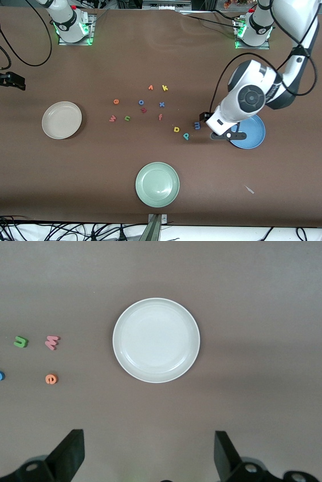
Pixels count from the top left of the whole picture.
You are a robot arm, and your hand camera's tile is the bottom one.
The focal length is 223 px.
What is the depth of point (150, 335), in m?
0.522
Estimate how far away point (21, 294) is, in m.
0.495
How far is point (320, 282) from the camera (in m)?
0.502
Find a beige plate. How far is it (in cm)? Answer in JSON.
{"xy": [155, 340], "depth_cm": 52.5}
